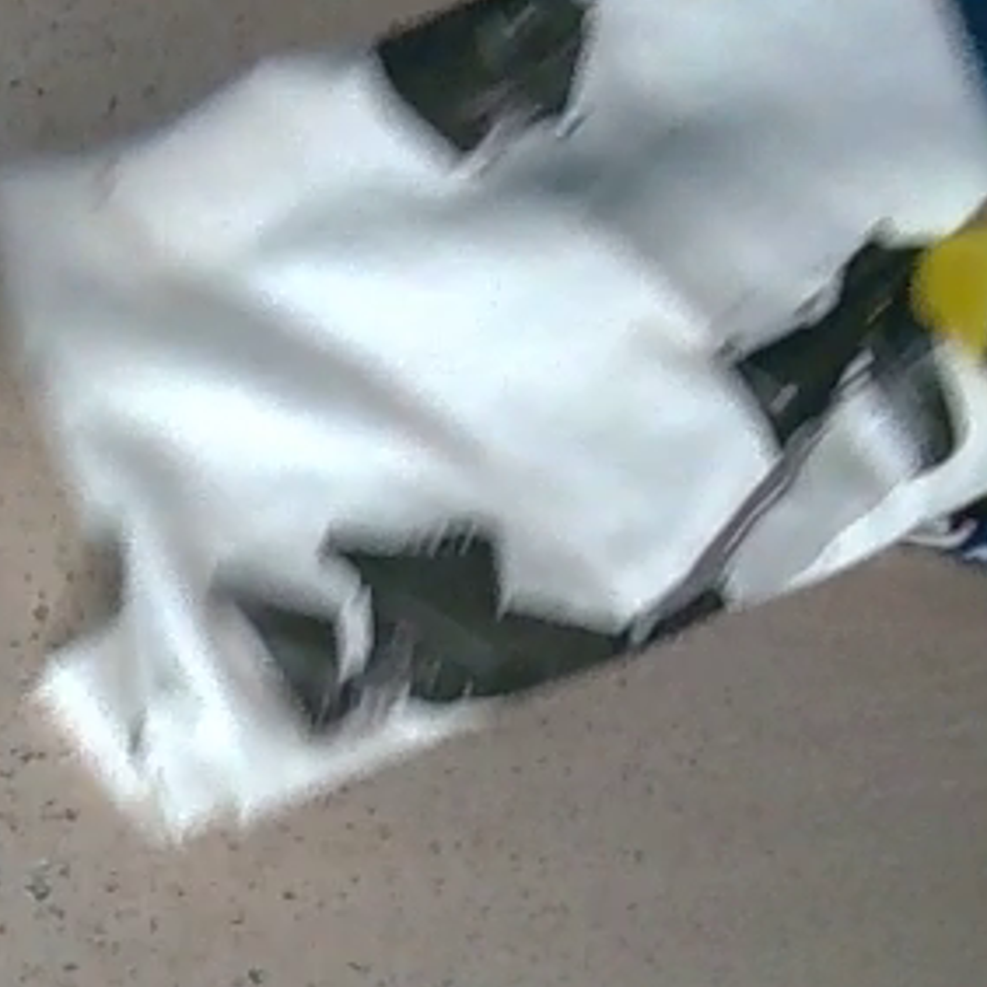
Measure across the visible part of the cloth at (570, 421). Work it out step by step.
True size ≈ 17.1 cm
Edge pixels: (411, 31), (659, 640)
Size in pixels = √((659 − 411)² + (640 − 31)²) = 658 px
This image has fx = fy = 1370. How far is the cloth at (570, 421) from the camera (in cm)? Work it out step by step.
Depth = focal length × true size / size in pixels = 1370 × 17.1 / 658 = 35.6 cm
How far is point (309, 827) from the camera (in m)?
0.409
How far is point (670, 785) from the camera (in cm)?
54.0
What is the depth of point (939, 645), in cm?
74.0
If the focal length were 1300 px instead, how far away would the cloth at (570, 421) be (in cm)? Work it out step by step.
Depth = focal length × true size / size in pixels = 1300 × 17.1 / 658 = 33.8 cm
